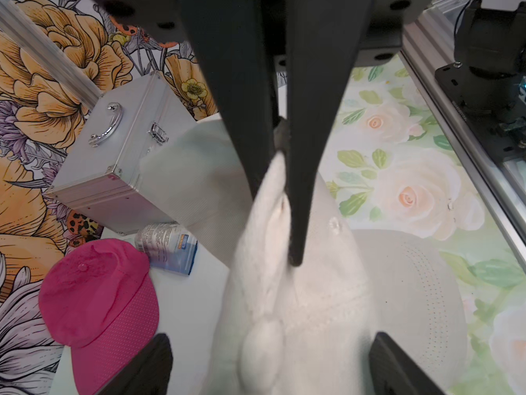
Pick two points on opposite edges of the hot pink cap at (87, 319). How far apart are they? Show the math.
Real span ≈ 19.0 cm
Opposite edges: (52, 337), (153, 288)
Span in pixels = √((153 - 52)² + (337 - 288)²) = 112 px
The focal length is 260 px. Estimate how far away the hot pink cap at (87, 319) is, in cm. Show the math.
Distance from the camera = focal length · real span / span in pixels = 260 · 19.0 / 112 = 44.1 cm
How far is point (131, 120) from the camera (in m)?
0.464
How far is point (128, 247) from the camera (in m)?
0.465
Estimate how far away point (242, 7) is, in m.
0.068
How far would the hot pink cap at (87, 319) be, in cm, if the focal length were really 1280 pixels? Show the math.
Distance from the camera = focal length · real span / span in pixels = 1280 · 19.0 / 112 = 217.1 cm
